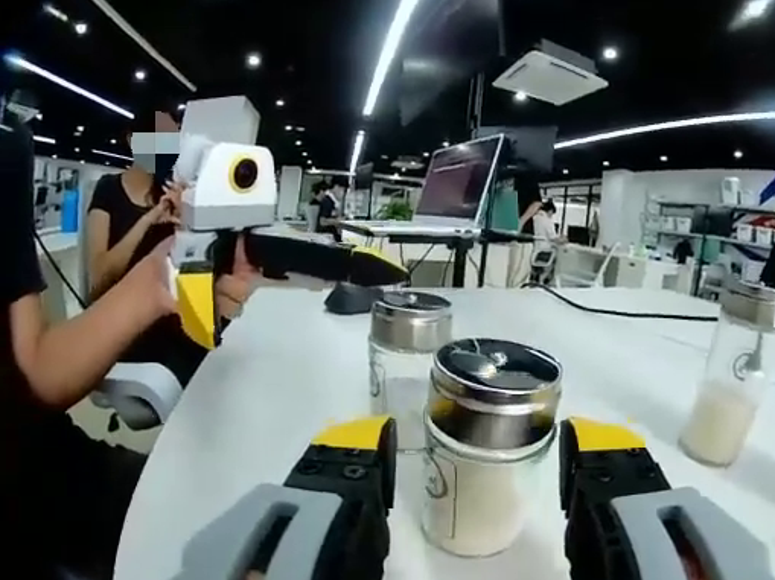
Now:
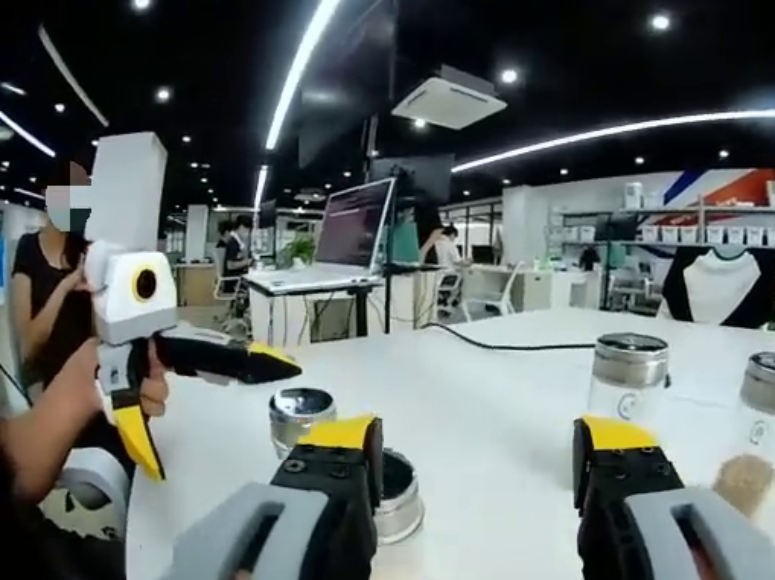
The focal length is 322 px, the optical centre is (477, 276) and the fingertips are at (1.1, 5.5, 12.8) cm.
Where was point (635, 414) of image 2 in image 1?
[749, 377]
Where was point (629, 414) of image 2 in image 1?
[744, 376]
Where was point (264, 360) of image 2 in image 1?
[368, 261]
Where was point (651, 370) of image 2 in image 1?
out of view
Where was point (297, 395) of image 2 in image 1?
[408, 295]
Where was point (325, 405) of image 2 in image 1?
[440, 306]
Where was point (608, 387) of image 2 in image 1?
[735, 329]
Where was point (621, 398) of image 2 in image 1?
[738, 356]
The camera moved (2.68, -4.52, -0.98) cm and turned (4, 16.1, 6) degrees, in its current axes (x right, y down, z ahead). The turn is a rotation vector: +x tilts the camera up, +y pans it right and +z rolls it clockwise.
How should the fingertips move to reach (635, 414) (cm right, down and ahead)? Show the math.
Same point in image 1: (749, 377)
Lens distortion: too large to triangulate
Depth ≈ 17.9 cm
Right of the camera ≈ 10.4 cm
Down from the camera ≈ 9.1 cm
From the fingertips = (right, down, depth) - fingertips = (10.4, 9.1, 17.9) - (1.1, 5.5, 12.8) = (9.3, 3.6, 5.1) cm
Would closing now pinch that exact spot? no
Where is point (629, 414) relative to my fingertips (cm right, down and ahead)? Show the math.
Same point in image 1: (744, 376)
Lens distortion: too large to triangulate
Depth ≈ 18.0 cm
Right of the camera ≈ 9.9 cm
Down from the camera ≈ 9.1 cm
From the fingertips = (right, down, depth) - fingertips = (9.9, 9.1, 18.0) - (1.1, 5.5, 12.8) = (8.8, 3.6, 5.2) cm
Would closing now pinch that exact spot? no
